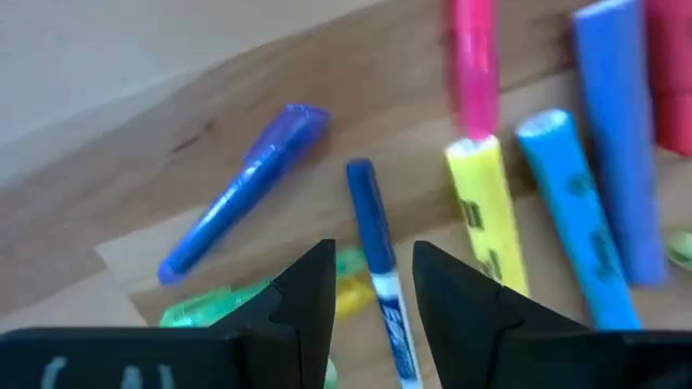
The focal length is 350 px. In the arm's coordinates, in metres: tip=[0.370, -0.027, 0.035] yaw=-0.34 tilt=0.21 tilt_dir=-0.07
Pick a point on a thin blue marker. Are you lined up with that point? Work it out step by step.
Thin blue marker: pixel (377, 259)
Where the gripper would land: (363, 230)
Offset right in the picture ~ 0.006 m
Offset up in the picture ~ -0.013 m
Picture right, in the arm's axes = (cos(yaw), sin(yaw)) = (cos(-0.34), sin(-0.34)) = (0.943, -0.333)
Picture up, in the arm's axes = (-sin(yaw), cos(yaw)) = (0.333, 0.943)
Move = offset right * picture right + offset up * picture up = 0.006 * (0.943, -0.333) + (-0.013) * (0.333, 0.943) = (0.001, -0.014) m
New position = tip + move = (0.370, -0.027) + (0.001, -0.014) = (0.371, -0.041) m
Distance to move = sqrt(0.001**2 + (-0.014)**2) = 0.014 m
Lined up (within 0.02 m)? 0.014 < 0.02, so yes
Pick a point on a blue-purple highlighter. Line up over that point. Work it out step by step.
Blue-purple highlighter: pixel (243, 189)
Where the gripper would land: (363, 230)
Offset right in the picture ~ -0.043 m
Offset up in the picture ~ 0.019 m
Picture right, in the arm's axes = (cos(yaw), sin(yaw)) = (cos(-0.34), sin(-0.34)) = (0.943, -0.333)
Picture up, in the arm's axes = (-sin(yaw), cos(yaw)) = (0.333, 0.943)
Move = offset right * picture right + offset up * picture up = -0.043 * (0.943, -0.333) + 0.019 * (0.333, 0.943) = (-0.034, 0.032) m
New position = tip + move = (0.370, -0.027) + (-0.034, 0.032) = (0.336, 0.005) m
Distance to move = sqrt((-0.034)**2 + 0.032**2) = 0.047 m
Lined up before the move (within 0.02 m)? 0.047 >= 0.02, so no
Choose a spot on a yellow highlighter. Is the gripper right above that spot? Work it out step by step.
Yellow highlighter: pixel (483, 205)
Where the gripper would land: (363, 230)
Offset right in the picture ~ 0.042 m
Offset up in the picture ~ 0.011 m
Picture right, in the arm's axes = (cos(yaw), sin(yaw)) = (cos(-0.34), sin(-0.34)) = (0.943, -0.333)
Picture up, in the arm's axes = (-sin(yaw), cos(yaw)) = (0.333, 0.943)
Move = offset right * picture right + offset up * picture up = 0.042 * (0.943, -0.333) + 0.011 * (0.333, 0.943) = (0.043, -0.004) m
New position = tip + move = (0.370, -0.027) + (0.043, -0.004) = (0.413, -0.031) m
Distance to move = sqrt(0.043**2 + (-0.004)**2) = 0.043 m
Lined up (within 0.02 m)? 0.043 >= 0.02, so no
